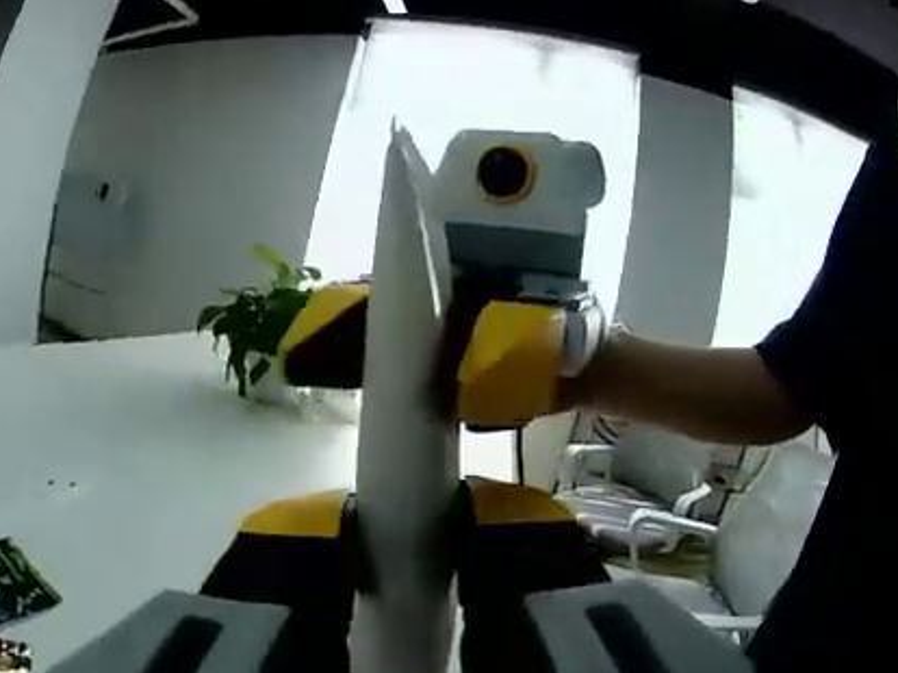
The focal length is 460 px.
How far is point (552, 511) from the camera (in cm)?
8.5
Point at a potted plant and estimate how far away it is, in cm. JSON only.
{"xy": [252, 322], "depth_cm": 102.4}
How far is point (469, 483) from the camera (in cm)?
10.0
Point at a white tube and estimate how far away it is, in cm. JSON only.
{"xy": [406, 446], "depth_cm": 9.3}
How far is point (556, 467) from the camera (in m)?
2.251
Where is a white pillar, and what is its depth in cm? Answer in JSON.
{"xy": [44, 24], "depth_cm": 190.4}
